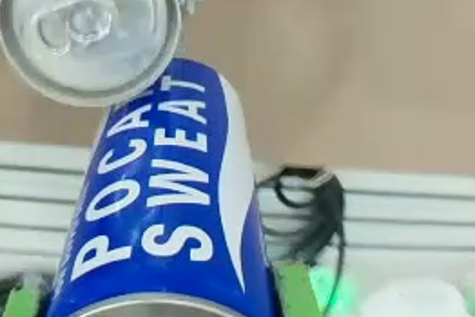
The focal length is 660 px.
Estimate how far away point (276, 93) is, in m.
0.355
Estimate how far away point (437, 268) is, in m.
0.625
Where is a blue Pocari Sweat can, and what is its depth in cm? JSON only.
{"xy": [158, 225], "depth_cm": 12.9}
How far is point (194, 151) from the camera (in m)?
0.160
